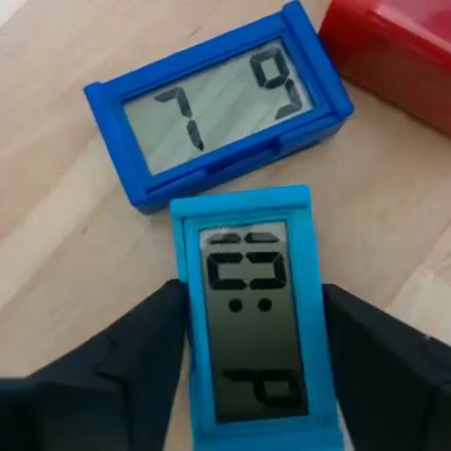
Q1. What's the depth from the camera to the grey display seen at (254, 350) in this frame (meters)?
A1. 0.094

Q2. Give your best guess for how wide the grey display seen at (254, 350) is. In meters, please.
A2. 0.021

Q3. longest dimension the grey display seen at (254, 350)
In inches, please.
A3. 1.7

